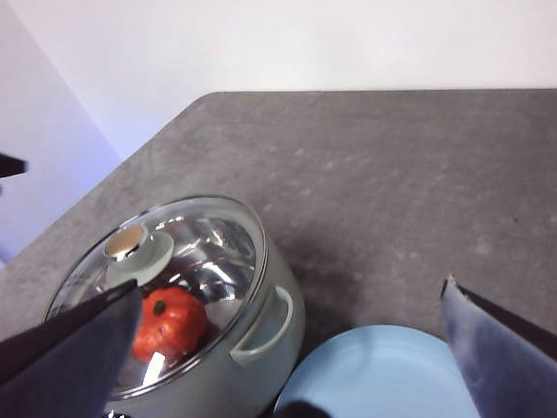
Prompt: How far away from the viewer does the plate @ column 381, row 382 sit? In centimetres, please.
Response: 40.7

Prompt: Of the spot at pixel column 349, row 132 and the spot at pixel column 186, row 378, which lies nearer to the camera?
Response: spot at pixel column 186, row 378

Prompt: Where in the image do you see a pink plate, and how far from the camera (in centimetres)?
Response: Not found

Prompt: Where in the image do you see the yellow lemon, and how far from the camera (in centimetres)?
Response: Yellow lemon not found

